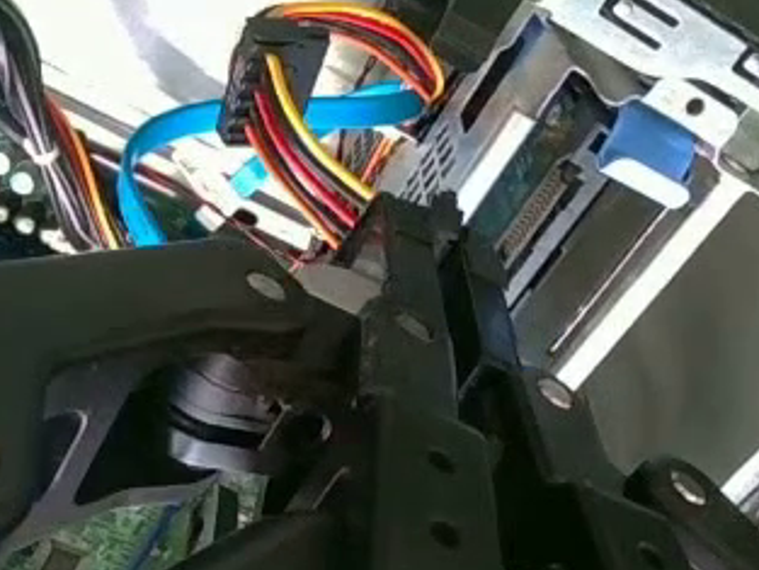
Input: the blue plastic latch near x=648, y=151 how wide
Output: 0.015 metres
